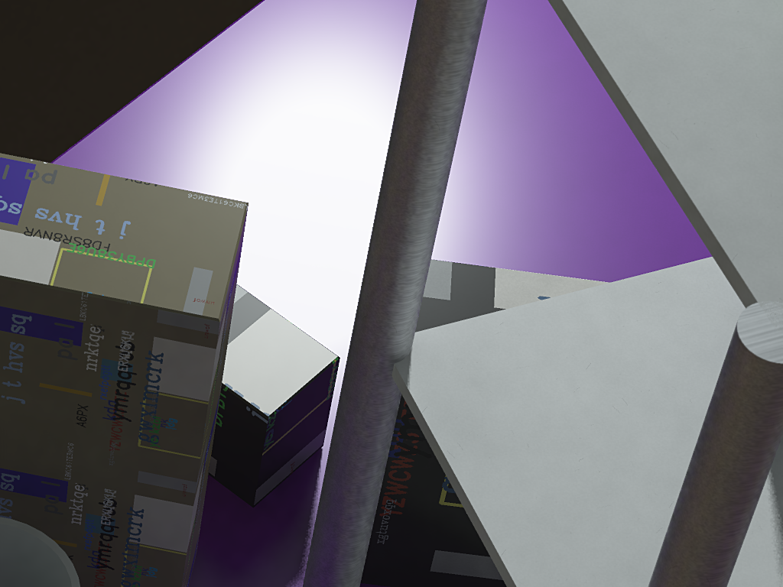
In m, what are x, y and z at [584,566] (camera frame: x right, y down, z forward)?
(0.063, 0.090, 1.027)

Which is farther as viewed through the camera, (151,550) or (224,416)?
(224,416)

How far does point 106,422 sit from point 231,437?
15.3 centimetres

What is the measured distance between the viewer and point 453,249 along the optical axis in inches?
55.67

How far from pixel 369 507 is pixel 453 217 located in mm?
313

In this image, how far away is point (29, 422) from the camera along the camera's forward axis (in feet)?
3.745

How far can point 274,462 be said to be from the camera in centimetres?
129.2

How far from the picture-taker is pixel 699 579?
879mm

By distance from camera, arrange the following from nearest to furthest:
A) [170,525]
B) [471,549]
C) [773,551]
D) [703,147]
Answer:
[703,147]
[773,551]
[170,525]
[471,549]

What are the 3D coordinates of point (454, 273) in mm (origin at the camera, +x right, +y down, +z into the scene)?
(24, -8, 1188)

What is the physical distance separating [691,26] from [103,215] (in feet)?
0.966

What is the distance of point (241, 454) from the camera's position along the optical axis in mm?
1285

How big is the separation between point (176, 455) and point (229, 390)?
124mm

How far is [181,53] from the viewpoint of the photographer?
2237 millimetres

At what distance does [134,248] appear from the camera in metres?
1.101

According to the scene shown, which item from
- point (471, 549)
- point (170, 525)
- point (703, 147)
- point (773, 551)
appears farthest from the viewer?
point (471, 549)

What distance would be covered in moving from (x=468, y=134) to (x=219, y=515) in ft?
0.845

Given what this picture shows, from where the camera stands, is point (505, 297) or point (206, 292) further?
point (505, 297)

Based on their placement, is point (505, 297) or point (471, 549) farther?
point (471, 549)

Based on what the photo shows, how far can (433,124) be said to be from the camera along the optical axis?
98.3cm

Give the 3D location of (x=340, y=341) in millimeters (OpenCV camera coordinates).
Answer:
(-22, 21, 1369)

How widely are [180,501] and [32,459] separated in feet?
0.186

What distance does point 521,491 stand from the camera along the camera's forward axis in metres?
1.044
